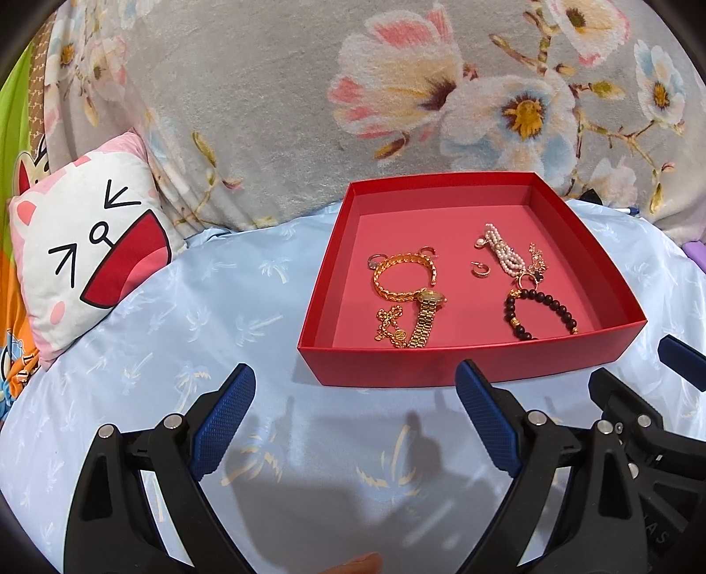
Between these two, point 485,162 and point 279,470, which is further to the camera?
point 485,162

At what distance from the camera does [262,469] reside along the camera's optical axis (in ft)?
0.428

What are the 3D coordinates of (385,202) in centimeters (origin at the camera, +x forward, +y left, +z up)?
(33.1, -4.1, 10.6)

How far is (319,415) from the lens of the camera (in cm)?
16.1

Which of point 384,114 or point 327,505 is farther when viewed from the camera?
point 384,114

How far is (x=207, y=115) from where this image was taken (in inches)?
12.05

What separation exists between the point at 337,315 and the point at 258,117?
30.1 centimetres

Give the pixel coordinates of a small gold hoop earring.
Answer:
(480, 270)

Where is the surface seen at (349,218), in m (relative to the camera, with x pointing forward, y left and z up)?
(0.294, 0.004, 0.075)

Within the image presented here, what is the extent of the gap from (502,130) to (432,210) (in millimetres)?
159

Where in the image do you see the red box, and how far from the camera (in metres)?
(412, 366), 0.146 metres

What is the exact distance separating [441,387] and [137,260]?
44.3 centimetres

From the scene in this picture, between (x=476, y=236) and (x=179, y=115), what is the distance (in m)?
0.469

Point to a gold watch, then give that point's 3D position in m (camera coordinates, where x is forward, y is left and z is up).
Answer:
[426, 315], at (0.199, -0.055, -0.022)

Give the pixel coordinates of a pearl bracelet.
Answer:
(503,256)

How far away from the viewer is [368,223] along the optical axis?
330mm

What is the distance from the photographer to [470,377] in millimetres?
92

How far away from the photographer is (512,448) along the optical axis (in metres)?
0.056

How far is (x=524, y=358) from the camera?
131 mm

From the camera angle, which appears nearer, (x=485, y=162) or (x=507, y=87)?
(x=507, y=87)

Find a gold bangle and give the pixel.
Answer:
[403, 276]

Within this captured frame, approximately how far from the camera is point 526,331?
0.582 ft

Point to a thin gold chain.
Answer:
(390, 324)
